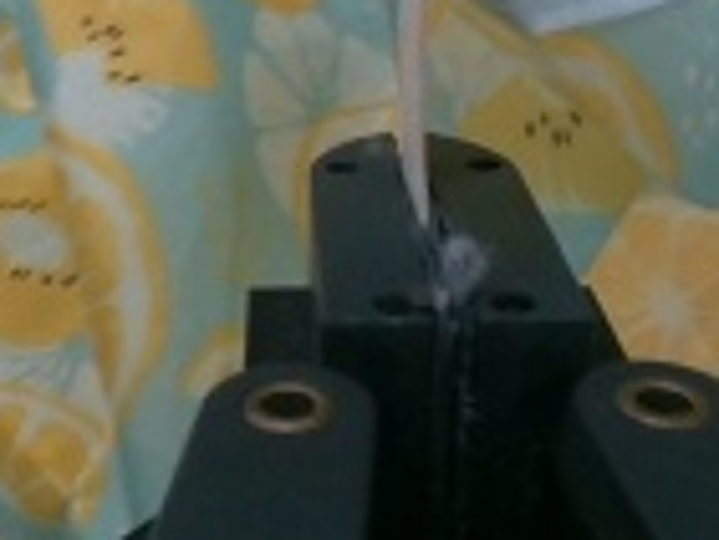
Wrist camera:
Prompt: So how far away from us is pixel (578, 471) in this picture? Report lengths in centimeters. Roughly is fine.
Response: 7 centimeters.

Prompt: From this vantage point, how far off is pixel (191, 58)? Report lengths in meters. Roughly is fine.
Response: 0.17 meters.

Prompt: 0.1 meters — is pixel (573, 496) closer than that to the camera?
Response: Yes.

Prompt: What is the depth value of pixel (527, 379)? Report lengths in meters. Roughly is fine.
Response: 0.08 meters.

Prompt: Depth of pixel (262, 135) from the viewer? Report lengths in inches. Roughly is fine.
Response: 7 inches.

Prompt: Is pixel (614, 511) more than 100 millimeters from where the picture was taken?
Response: No.

